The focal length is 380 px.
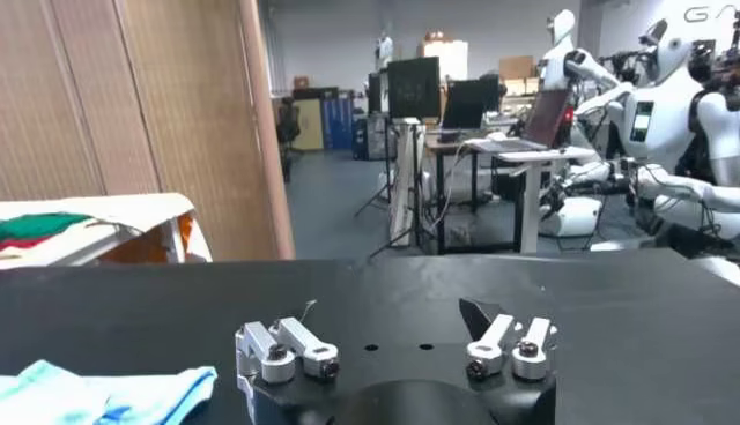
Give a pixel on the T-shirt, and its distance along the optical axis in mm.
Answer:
(105, 393), 368 mm

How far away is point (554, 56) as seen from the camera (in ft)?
8.18

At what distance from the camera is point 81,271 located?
66.3 centimetres

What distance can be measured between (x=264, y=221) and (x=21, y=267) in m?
1.37

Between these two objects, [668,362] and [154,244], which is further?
[154,244]

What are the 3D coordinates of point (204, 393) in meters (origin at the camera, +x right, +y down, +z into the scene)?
(-0.158, 0.163, 0.353)

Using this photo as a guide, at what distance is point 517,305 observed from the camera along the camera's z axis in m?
0.48

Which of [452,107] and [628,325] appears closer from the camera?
[628,325]

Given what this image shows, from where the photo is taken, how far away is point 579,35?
21.513 feet

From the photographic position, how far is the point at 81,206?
1.04 m

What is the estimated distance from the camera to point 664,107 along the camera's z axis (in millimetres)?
1454

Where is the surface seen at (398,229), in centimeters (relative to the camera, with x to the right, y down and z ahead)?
(18.3, 7.3, 268.2)

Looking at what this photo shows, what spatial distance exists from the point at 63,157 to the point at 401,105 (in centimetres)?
181.3

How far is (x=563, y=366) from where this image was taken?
37.1 cm

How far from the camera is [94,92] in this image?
71.36 inches

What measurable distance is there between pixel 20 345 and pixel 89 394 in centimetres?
19.3

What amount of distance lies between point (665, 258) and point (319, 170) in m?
5.32

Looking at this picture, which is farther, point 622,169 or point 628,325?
point 622,169
